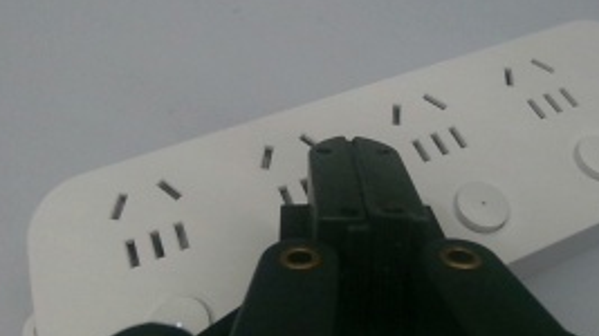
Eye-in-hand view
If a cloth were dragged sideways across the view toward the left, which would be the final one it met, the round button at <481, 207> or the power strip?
the power strip
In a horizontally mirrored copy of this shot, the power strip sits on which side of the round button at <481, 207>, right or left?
right
